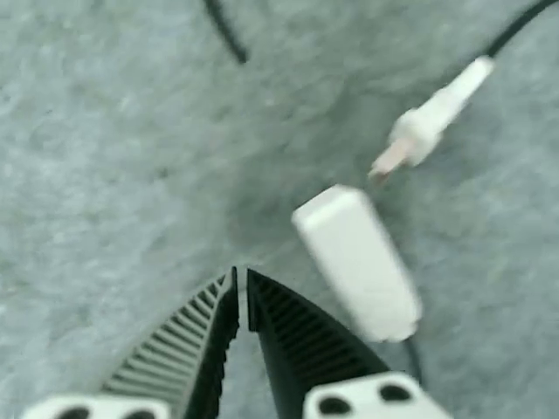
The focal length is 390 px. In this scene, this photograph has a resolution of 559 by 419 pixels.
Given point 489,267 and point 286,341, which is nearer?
point 286,341

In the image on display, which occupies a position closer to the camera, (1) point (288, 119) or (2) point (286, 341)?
(2) point (286, 341)

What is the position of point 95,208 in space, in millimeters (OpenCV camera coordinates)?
(-67, 0, 145)

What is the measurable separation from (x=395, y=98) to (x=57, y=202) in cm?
13.0

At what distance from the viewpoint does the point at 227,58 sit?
141mm

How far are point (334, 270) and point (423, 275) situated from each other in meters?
0.046

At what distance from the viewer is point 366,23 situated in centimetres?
14.2

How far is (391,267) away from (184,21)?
11.1 centimetres

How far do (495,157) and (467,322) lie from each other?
0.066 meters

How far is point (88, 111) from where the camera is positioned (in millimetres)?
141

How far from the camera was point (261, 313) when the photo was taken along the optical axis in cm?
10.1

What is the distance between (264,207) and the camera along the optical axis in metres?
0.149

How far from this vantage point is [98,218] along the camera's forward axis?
146 mm

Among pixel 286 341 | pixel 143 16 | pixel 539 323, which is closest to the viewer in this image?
pixel 286 341

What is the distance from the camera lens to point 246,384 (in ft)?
0.514

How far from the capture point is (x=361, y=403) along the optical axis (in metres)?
0.070

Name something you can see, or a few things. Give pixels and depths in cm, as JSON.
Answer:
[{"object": "white socket block", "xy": [358, 261], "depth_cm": 13.1}]

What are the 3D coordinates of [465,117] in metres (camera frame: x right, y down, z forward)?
(0.070, -0.034, 0.148)
